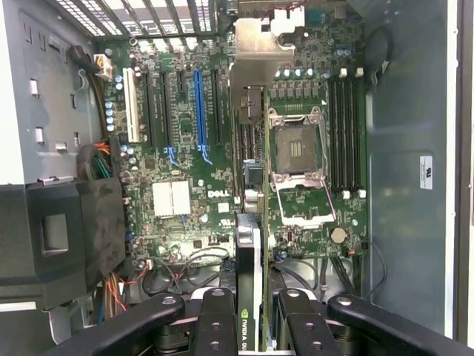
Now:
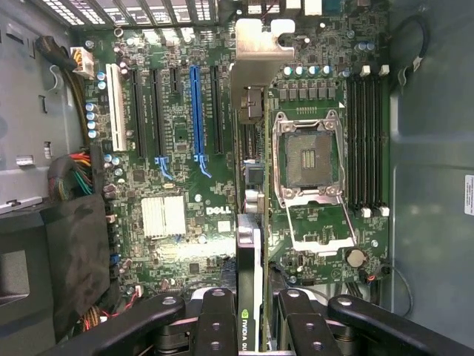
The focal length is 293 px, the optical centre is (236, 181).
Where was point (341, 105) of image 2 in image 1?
[323, 102]
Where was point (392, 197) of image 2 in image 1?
[369, 182]
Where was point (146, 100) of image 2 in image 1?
[156, 99]
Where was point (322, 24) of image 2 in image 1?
[306, 34]
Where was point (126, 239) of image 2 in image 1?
[138, 219]
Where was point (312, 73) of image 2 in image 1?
[298, 75]
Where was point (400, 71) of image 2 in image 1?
[372, 73]
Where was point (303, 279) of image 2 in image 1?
[292, 255]
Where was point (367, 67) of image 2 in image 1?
[344, 69]
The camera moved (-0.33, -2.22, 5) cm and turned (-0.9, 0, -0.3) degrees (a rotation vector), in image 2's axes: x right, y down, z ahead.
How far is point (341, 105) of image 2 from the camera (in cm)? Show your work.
Same point in image 1: (323, 102)
Lens distortion: small
Corrected for the turn = (323, 102) rotated by (0.9, 0, 0.3) degrees = (324, 98)
Parallax in x = 324 − 341 = -17 px
Pixels from centre = 324 − 236 = 88 px
Depth = (focal length × move right − pixels from centre × move ahead) ÷ parallax = (293 × (-0.33) − 88 × 5) ÷ (-17) = (-96.69 − 440) ÷ (-17) = -536.69 ÷ (-17) = 31.6 cm
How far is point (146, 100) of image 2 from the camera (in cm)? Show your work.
Same point in image 1: (156, 99)
Lens distortion: small
Corrected for the turn = (156, 99) rotated by (0.9, 0, 0.3) degrees = (156, 94)
Parallax in x = 156 − 146 = 10 px
Pixels from centre = 156 − 236 = -80 px
Depth = (focal length × move right − pixels from centre × move ahead) ÷ parallax = (293 × (-0.33) − (-80) × 5) ÷ 10 = (-96.69 − (-400)) ÷ 10 = 303.31 ÷ 10 = 30.3 cm
